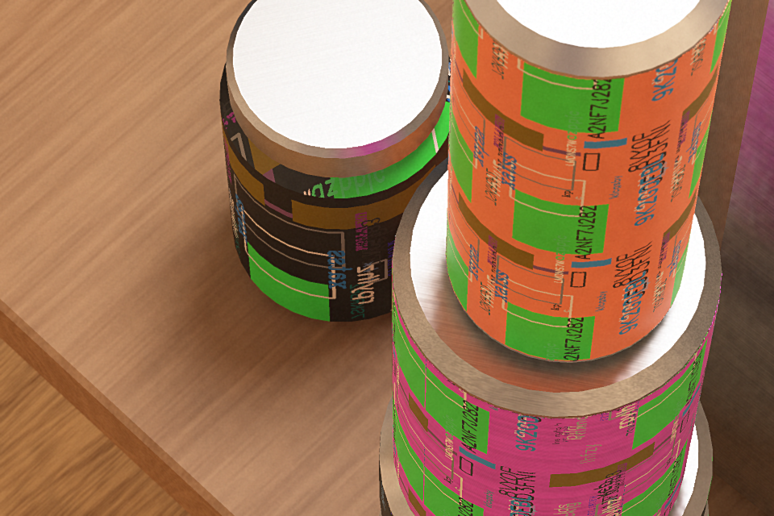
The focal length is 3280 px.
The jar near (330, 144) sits eighty-seven centimetres from the camera.
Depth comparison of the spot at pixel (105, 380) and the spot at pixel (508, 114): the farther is the spot at pixel (105, 380).
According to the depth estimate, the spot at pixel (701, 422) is eighty-four centimetres from the camera.
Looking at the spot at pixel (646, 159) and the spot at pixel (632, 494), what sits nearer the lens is the spot at pixel (646, 159).
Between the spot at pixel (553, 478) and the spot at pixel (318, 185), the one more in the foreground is the spot at pixel (553, 478).
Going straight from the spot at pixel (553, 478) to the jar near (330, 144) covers fifteen centimetres.
